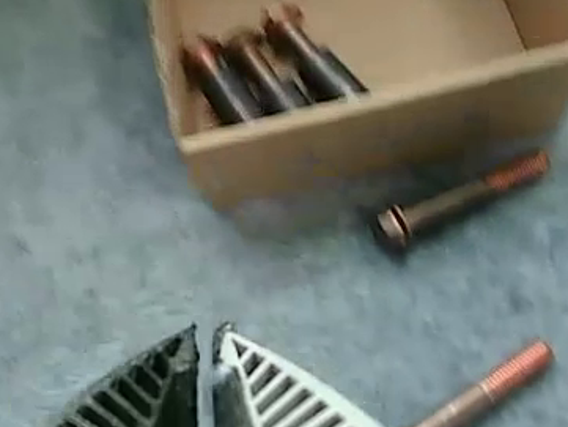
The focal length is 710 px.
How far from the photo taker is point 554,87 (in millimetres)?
274

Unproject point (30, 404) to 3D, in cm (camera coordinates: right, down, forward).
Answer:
(-10.0, 7.5, 27.3)

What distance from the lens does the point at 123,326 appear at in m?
0.283

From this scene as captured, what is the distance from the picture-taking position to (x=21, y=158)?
325 millimetres

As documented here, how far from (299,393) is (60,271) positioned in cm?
21.4

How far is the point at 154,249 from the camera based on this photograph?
0.297 metres

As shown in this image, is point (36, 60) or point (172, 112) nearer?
point (172, 112)

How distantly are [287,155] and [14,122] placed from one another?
0.144m

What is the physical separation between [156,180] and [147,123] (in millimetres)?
31

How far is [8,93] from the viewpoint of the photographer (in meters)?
0.343

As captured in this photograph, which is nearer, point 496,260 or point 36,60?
point 496,260

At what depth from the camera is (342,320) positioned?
10.86 inches

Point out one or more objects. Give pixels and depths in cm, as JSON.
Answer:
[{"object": "box", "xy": [395, 122], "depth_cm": 27.0}]

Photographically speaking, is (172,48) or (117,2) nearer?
(172,48)

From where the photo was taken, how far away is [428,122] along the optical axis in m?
0.275

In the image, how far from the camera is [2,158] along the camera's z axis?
32.6 centimetres

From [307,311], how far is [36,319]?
0.370ft

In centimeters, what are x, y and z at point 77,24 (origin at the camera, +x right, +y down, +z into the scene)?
(-10.5, -9.6, 35.8)
